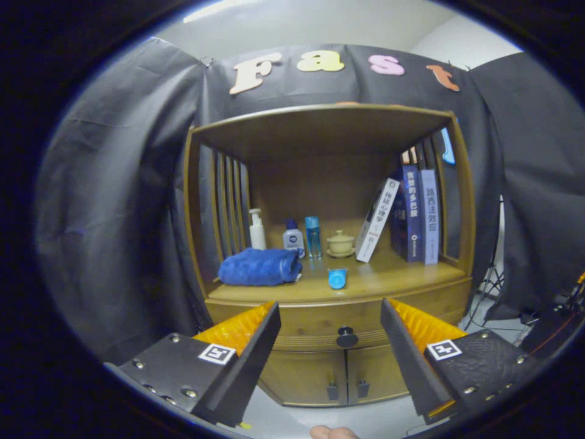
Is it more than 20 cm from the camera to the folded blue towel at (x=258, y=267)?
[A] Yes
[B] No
A

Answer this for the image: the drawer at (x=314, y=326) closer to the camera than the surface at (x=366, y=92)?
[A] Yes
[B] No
A

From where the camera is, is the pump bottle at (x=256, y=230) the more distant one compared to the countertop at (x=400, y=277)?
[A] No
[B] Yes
B

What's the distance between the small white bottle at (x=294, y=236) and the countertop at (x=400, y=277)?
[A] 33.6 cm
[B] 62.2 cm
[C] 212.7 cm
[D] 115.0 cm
A

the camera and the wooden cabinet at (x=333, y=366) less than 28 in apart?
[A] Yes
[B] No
A

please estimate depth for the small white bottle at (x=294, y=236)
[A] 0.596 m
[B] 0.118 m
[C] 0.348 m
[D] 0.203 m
A

